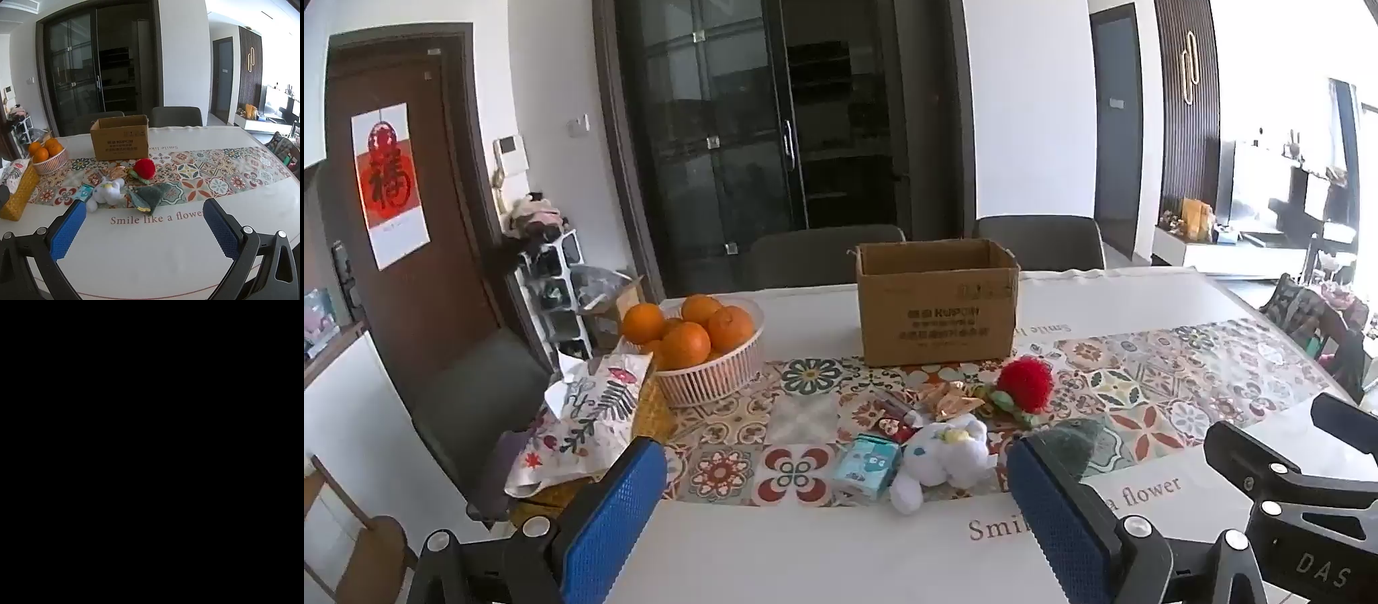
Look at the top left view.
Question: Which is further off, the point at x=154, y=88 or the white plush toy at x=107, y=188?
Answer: The point at x=154, y=88 is further away.

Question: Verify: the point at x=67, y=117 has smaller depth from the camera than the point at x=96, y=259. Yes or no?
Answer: no

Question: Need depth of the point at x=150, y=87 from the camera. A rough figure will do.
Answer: Maybe 1.7 m.

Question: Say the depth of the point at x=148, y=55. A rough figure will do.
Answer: I'd say 1.5 m.

